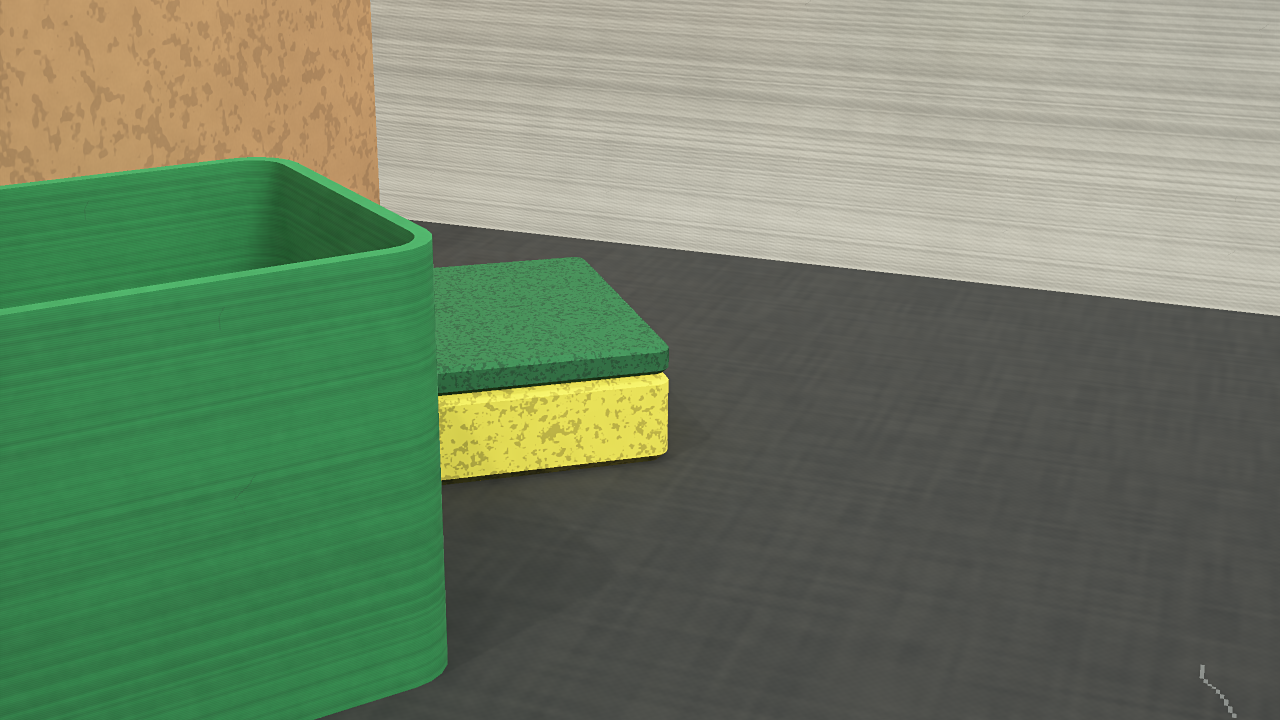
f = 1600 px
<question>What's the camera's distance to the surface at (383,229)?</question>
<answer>I'd estimate 24.3 centimeters.</answer>
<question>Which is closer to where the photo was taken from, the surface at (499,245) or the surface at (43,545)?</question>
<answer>Should be the surface at (43,545).</answer>
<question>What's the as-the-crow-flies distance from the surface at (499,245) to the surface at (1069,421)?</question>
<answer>They're about 19.5 centimeters apart.</answer>
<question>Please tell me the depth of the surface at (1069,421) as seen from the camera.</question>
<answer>It's about 35.5 centimeters away.</answer>
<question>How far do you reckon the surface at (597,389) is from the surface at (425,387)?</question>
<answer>~8.9 centimeters</answer>
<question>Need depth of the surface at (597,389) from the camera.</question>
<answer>Looks like 32.1 centimeters.</answer>
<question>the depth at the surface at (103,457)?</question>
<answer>Roughly 21.0 centimeters from the viewpoint.</answer>
